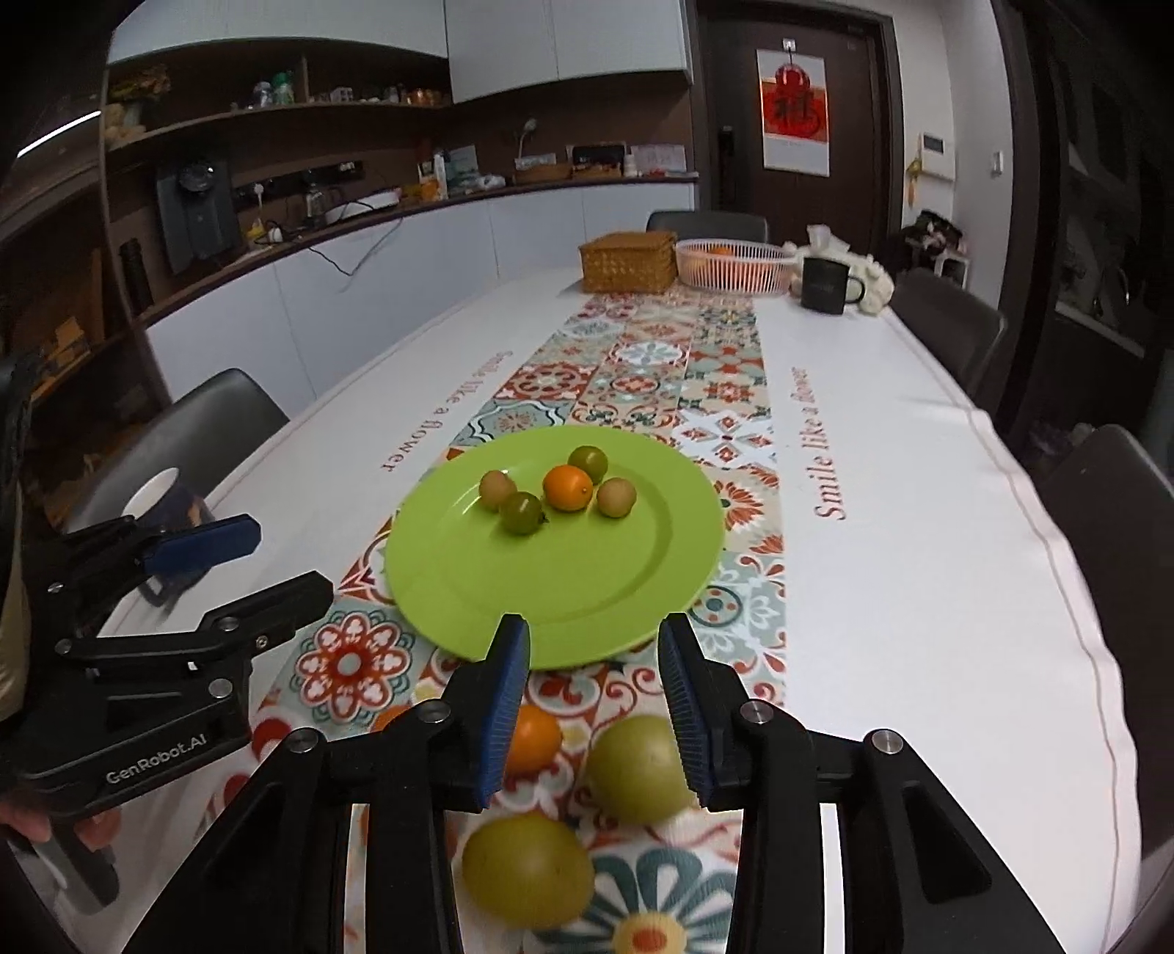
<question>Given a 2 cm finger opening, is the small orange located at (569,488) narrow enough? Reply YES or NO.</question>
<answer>NO.</answer>
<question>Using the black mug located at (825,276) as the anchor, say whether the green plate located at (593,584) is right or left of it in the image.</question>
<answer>Left.</answer>
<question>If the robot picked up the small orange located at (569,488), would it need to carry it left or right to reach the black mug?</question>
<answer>Right.</answer>
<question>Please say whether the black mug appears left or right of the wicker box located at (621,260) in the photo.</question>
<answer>Right.</answer>
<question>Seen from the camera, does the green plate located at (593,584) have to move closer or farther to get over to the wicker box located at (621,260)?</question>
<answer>Farther.</answer>
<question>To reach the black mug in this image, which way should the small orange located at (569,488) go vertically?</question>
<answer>Up.</answer>
